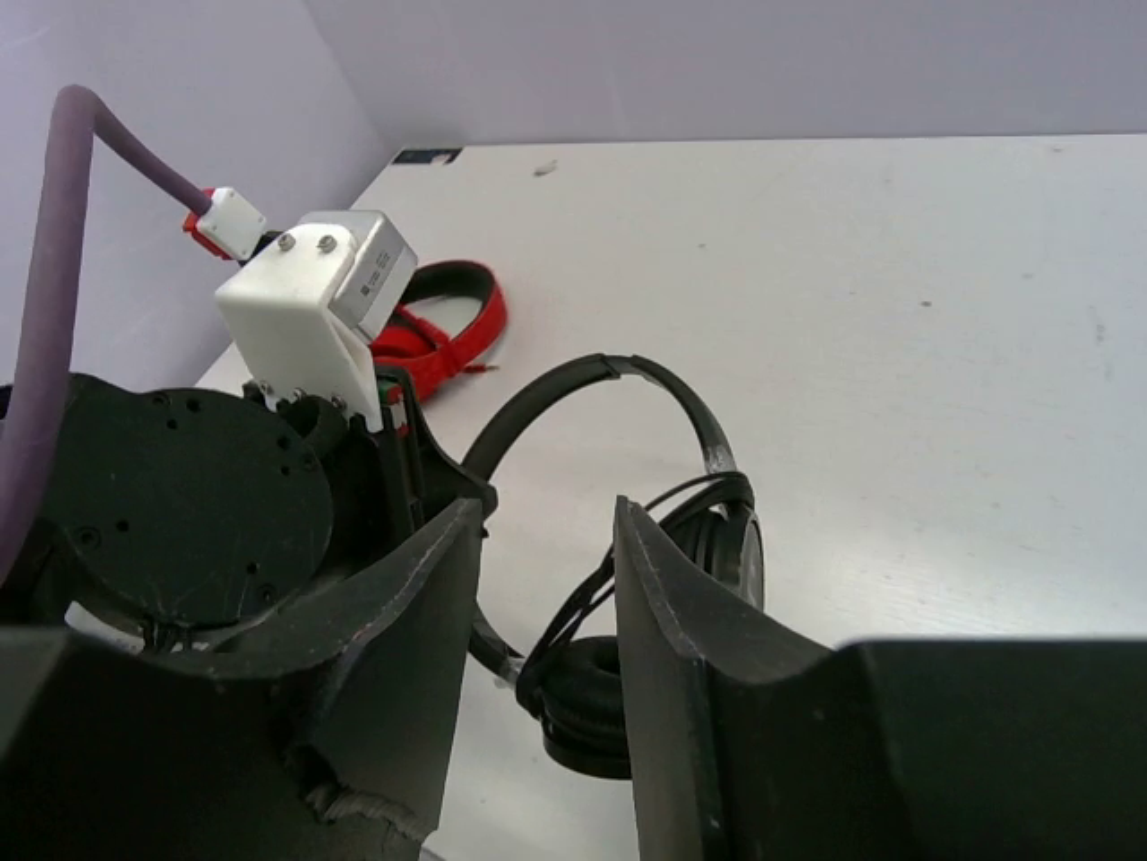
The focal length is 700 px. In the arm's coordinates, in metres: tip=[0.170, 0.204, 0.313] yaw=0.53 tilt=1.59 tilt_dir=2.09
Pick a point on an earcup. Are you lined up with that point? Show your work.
Earcup: at (583, 709)
Where the gripper would land if lowered vertically: (746, 821)
Offset right in the image ~ -0.034 m
Offset up in the image ~ 0.007 m
Image right, in the arm's axes = (cos(yaw), sin(yaw)) = (cos(0.53), sin(0.53)) = (0.863, 0.506)
Image up, in the arm's axes = (-sin(yaw), cos(yaw)) = (-0.506, 0.863)
Move = offset right * image right + offset up * image up = -0.034 * (0.863, 0.506) + 0.007 * (-0.506, 0.863) = (-0.033, -0.011) m
New position = tip + move = (0.170, 0.204) + (-0.033, -0.011) = (0.137, 0.193) m
Length of the move = sqrt((-0.033)**2 + (-0.011)**2) = 0.035 m
Lined up (within 0.02 m)? 0.035 >= 0.02, so no
